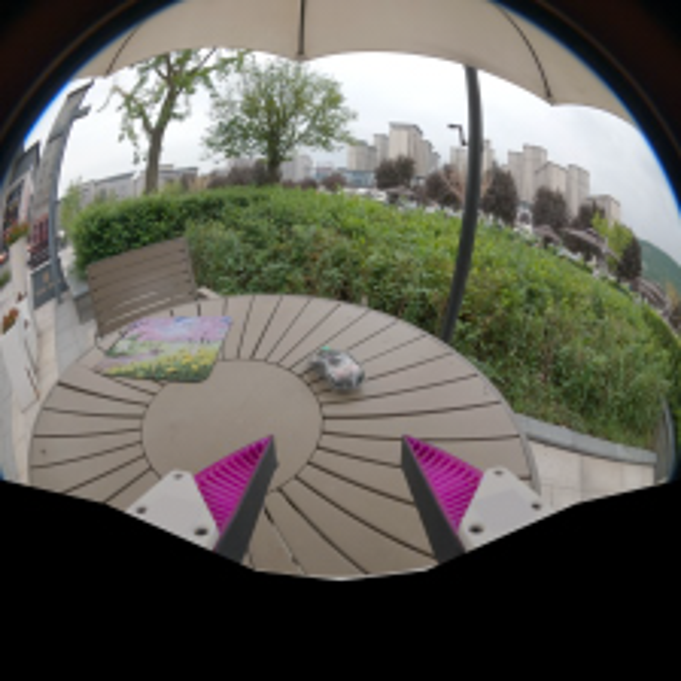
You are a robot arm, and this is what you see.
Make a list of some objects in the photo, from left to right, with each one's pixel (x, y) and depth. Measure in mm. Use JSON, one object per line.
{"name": "brown slatted chair", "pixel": [126, 287], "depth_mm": 785}
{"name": "colorful floral placemat", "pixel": [174, 348], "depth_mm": 428}
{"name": "crumpled plastic object", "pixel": [342, 372], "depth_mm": 377}

